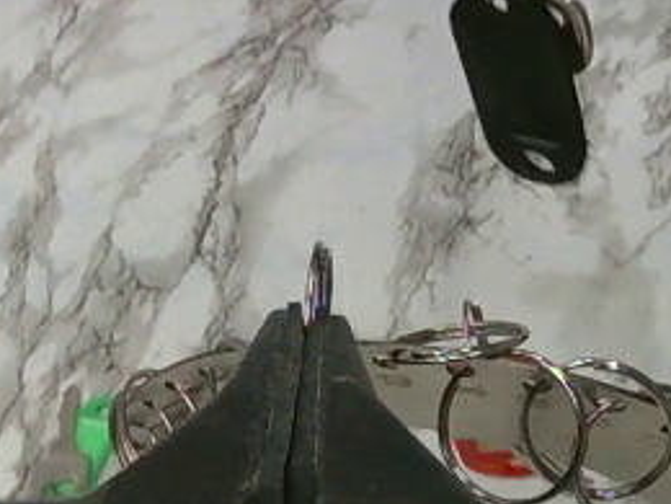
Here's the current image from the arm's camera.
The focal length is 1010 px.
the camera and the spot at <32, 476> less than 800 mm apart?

yes

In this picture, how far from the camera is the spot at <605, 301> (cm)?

About 39.4 cm from the camera.

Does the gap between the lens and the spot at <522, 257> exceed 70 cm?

no

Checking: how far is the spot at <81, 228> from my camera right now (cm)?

Around 49.0 cm.

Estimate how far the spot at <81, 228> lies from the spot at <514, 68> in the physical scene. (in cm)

My estimate is 34.8 cm.

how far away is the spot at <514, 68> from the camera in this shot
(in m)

I'd say 0.179 m.

